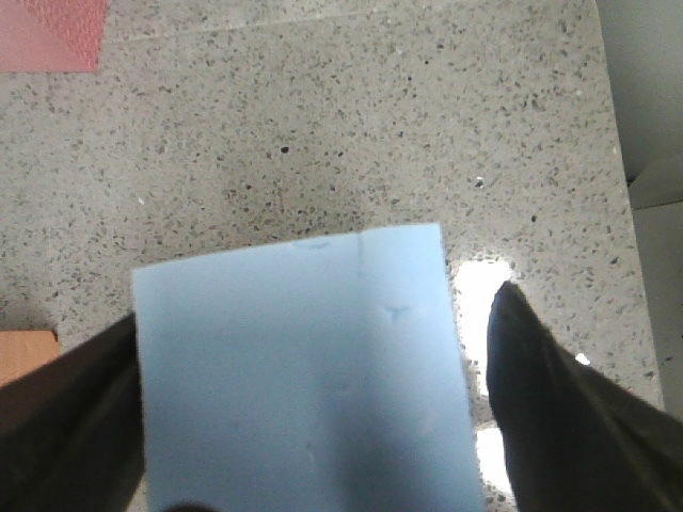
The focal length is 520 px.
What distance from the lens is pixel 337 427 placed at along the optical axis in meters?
0.090

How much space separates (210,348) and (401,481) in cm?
4.0

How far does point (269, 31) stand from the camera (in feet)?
0.801

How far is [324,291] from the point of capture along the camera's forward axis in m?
0.094

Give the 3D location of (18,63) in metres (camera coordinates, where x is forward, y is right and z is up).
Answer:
(0.242, -0.148, 0.077)

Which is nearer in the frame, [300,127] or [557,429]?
[557,429]

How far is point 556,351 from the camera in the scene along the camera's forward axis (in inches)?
3.53

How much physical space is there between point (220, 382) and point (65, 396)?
25mm

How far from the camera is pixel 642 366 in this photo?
0.202 metres

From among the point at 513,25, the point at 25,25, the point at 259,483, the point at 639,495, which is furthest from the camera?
the point at 513,25

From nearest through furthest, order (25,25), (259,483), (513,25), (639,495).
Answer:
(639,495) < (259,483) < (25,25) < (513,25)

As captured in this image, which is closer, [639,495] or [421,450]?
[639,495]

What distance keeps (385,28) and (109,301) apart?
0.566 ft

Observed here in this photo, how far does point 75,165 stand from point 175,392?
0.186 m

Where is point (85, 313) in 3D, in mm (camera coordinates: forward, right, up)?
(229, -111, -35)

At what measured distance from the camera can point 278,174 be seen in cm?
23.1

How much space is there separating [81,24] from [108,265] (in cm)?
10.9

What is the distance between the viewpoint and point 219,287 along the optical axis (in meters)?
0.095

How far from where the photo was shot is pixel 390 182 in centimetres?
22.5

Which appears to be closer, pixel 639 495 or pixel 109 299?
pixel 639 495

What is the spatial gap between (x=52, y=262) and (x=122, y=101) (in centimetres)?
8.0

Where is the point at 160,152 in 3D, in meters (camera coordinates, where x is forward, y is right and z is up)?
(0.239, -0.083, 0.037)

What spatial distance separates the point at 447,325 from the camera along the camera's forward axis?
94 millimetres
